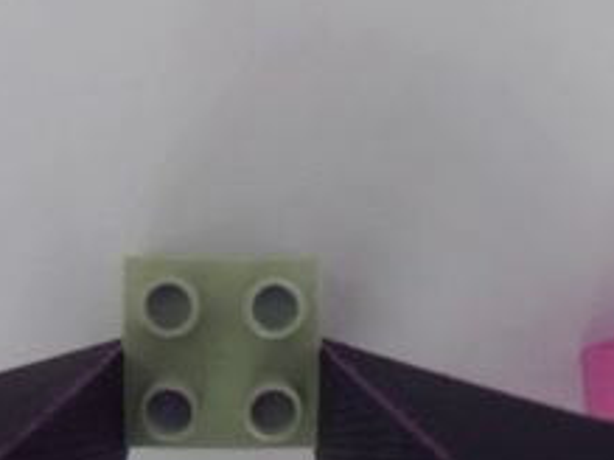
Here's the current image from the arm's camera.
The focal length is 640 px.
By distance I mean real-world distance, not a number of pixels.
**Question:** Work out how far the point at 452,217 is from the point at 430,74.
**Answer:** 2.9 centimeters

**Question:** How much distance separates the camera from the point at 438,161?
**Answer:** 12.5 centimeters

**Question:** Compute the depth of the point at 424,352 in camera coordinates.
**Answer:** 12.2 centimeters

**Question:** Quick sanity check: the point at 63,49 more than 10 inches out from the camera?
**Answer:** no

